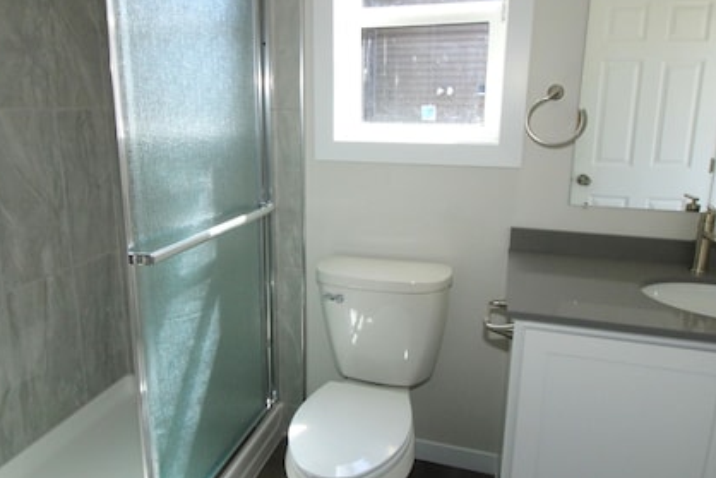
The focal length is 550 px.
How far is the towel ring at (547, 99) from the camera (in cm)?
172.9
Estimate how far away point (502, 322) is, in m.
1.54
